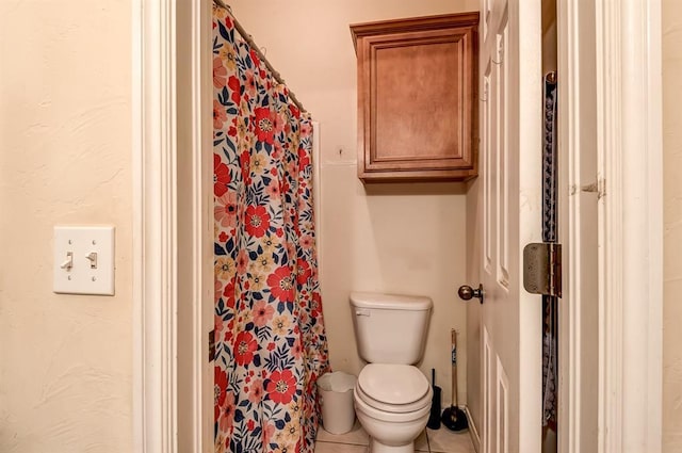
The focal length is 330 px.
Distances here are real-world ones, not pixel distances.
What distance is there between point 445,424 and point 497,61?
1.85m

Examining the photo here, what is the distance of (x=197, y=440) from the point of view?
1.86 feet

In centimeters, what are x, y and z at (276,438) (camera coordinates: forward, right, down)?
(134, -26, 87)

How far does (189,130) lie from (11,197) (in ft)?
1.10

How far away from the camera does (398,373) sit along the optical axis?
1.66 m

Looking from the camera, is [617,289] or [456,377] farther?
[456,377]

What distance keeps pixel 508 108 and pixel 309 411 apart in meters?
1.64

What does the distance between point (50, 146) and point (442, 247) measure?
70.9 inches

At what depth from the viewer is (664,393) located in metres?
0.42

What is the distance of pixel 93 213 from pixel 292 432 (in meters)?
1.21

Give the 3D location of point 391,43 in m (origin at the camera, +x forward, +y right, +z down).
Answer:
(1.66, 0.26, -0.92)

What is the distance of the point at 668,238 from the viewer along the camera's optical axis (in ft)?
1.36

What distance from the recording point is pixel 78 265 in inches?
21.3

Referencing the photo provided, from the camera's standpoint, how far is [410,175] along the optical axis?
1679 millimetres

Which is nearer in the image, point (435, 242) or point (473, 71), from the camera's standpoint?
point (473, 71)

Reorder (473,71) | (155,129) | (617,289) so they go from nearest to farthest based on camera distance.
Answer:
(617,289) → (155,129) → (473,71)

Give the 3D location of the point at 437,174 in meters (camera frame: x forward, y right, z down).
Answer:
(1.65, 0.48, -0.26)

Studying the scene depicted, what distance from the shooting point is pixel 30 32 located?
563 millimetres

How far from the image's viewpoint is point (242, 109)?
1138 millimetres

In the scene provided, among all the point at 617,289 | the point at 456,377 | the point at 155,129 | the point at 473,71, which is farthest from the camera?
the point at 456,377

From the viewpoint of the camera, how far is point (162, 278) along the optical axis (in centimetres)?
50

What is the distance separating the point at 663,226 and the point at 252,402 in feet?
4.27

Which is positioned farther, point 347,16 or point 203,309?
point 347,16
